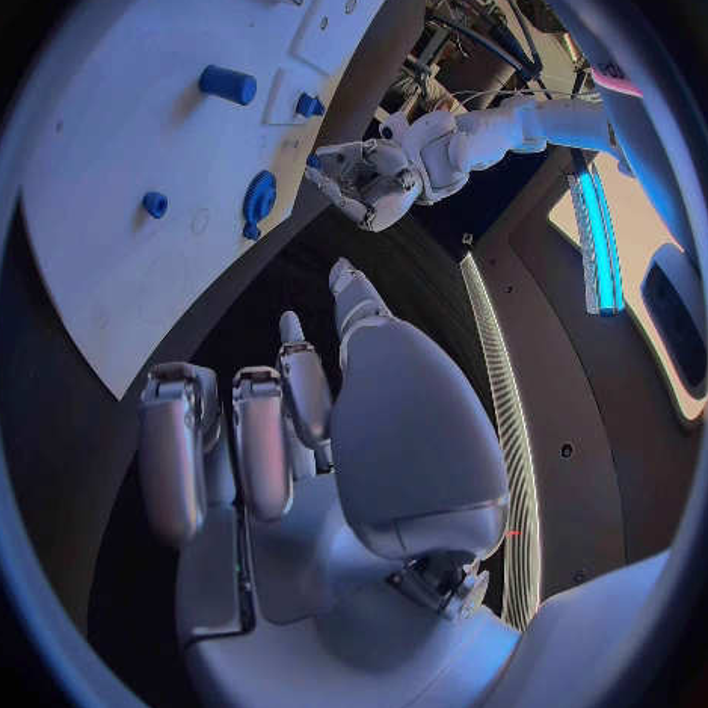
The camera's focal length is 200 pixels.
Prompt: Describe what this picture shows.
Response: A wide-angle view shows a robot's grey hand in the foreground, another robotic hand and arm behind it, and a white board holding several blue parts.

Prompt: How far back is the surface at 452,224 relative to the surface at 507,384, as seen by the camera? Use a full sentence.
Response: Depth-wise, the surface at 452,224 exceeds the surface at 507,384 by 0.847 metres.

Prompt: Less than 0.1 metres from the camera: is that where the surface at 277,168 is?
Response: nope

Prompt: What's farther from the viewpoint: the gear located at 260,197 or the surface at 338,135? Use a full sentence.
Response: Comparing the surface at 338,135 and the gear located at 260,197, the more distant object is the surface at 338,135.

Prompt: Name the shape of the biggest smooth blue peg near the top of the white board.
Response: Cylinder

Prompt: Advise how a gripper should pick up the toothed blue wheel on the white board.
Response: Grip gently by its outer rim

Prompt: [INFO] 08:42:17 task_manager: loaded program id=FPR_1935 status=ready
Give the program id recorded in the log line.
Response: FPR_1935

